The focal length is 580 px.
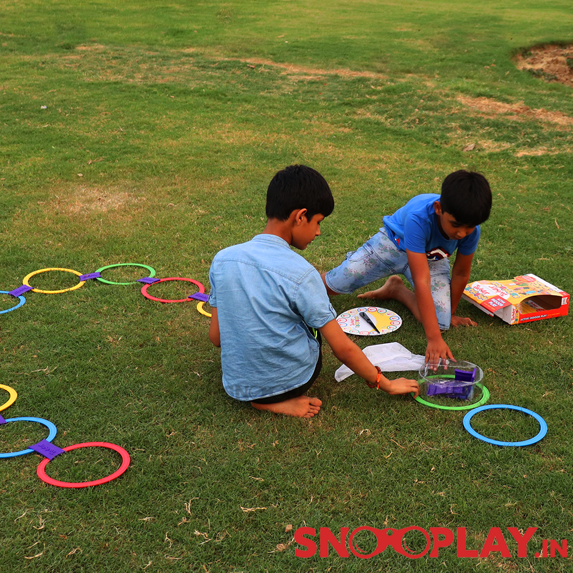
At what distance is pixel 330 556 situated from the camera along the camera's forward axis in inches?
97.3

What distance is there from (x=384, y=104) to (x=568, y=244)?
6.33 metres

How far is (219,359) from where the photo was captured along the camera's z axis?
3957 mm

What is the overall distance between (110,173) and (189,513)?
6155 mm

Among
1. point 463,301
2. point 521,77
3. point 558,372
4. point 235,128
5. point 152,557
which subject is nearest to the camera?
point 152,557

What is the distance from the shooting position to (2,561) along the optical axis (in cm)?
243

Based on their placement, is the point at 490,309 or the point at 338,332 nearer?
the point at 338,332

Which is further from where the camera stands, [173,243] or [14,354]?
[173,243]

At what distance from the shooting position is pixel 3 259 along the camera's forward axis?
537cm

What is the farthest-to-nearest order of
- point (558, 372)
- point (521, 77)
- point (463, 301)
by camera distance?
point (521, 77) > point (463, 301) > point (558, 372)

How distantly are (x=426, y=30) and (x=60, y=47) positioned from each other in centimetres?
1040

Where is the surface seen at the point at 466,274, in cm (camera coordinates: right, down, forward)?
(136, -9, 441)

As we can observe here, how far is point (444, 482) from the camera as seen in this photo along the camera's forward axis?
9.42ft

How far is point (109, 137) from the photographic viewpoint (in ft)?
31.2

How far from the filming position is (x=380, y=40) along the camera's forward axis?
1627 centimetres

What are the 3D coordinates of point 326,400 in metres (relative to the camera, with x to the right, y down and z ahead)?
(0.24, 0.69, 3.52)

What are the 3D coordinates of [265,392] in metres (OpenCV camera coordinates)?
(-0.12, 0.60, 3.31)

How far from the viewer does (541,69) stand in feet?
45.7

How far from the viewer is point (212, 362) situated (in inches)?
154

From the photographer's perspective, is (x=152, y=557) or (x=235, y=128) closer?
(x=152, y=557)

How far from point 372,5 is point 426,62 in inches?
353

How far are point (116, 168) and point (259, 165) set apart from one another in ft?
6.53

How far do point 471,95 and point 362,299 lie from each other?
8.29 metres
